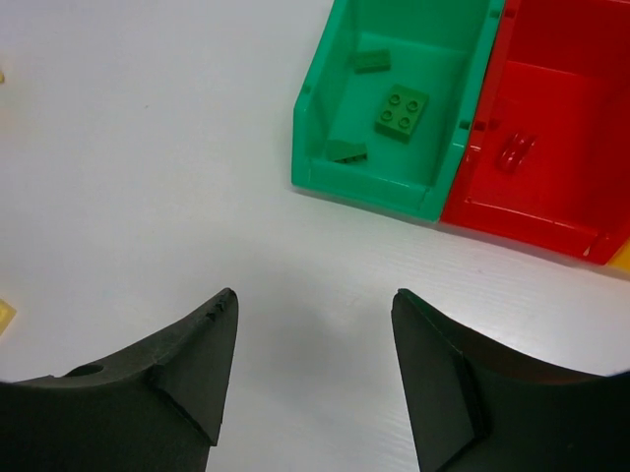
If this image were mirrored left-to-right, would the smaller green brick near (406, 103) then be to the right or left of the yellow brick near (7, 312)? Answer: Left
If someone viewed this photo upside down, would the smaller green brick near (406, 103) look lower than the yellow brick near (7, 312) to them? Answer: Yes
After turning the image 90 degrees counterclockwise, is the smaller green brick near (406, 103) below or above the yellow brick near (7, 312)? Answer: Above
